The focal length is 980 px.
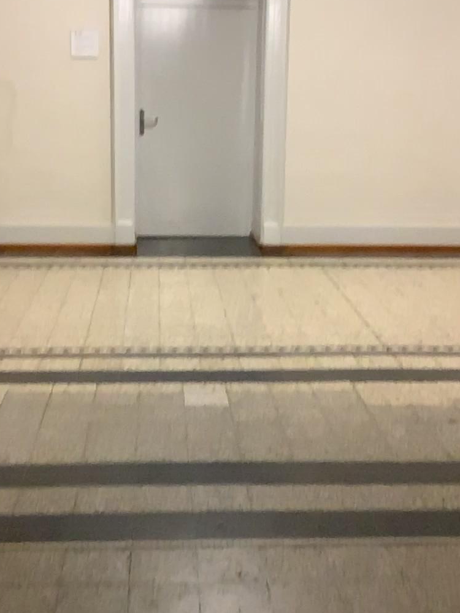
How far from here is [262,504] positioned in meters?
3.36

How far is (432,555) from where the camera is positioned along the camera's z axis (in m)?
3.08

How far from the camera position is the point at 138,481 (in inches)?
138

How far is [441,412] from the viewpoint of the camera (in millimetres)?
4224

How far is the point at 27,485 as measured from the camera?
11.4ft

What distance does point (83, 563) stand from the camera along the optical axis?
2982 mm

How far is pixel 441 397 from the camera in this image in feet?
14.4

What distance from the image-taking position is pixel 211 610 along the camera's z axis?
2.75 m
